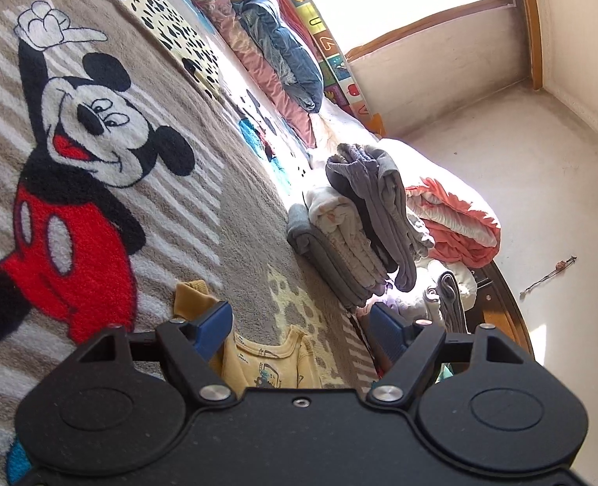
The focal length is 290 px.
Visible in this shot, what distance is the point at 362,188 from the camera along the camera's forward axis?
0.388 m

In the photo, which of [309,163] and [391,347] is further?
[309,163]

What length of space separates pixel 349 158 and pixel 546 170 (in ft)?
5.431

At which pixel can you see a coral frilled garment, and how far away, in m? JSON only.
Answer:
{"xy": [456, 223], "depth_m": 0.951}

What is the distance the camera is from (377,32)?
1273 mm

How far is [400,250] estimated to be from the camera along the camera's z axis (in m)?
0.471

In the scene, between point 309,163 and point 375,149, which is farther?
point 309,163

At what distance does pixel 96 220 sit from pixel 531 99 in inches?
98.60

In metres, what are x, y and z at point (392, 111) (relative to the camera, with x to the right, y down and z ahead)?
(0.608, -0.857, 1.709)

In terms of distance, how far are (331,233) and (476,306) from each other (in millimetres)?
1047

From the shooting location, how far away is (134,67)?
230mm

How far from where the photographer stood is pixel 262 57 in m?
0.880

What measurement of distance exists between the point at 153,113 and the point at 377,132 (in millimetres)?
1756

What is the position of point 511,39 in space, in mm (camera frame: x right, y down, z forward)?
(1512, -1448, 1268)

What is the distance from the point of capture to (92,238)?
0.125 m

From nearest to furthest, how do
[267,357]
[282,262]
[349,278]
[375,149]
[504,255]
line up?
1. [267,357]
2. [282,262]
3. [375,149]
4. [349,278]
5. [504,255]

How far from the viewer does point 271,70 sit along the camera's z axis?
93.0cm

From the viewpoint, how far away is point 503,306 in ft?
3.479
